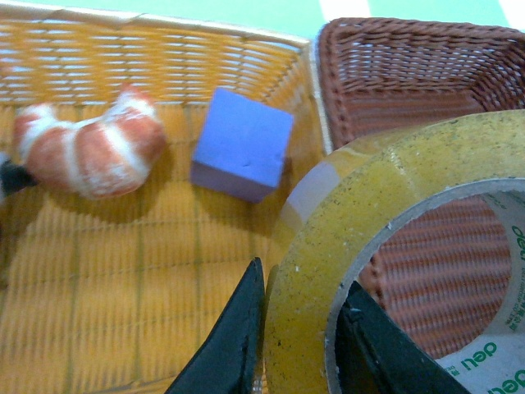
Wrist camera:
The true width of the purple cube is 0.060 meters.
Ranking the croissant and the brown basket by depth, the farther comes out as the brown basket.
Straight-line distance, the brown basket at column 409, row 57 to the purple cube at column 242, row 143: 0.209 meters.
